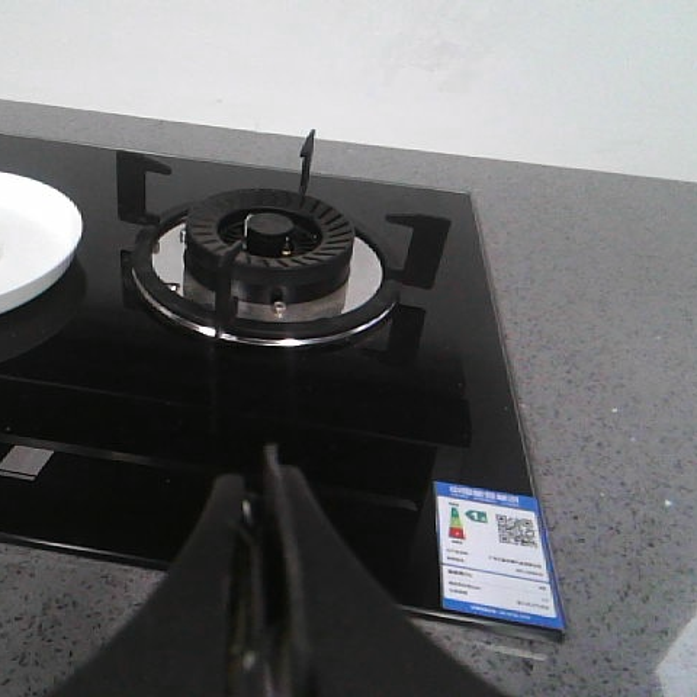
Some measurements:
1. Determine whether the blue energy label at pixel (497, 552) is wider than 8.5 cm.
no
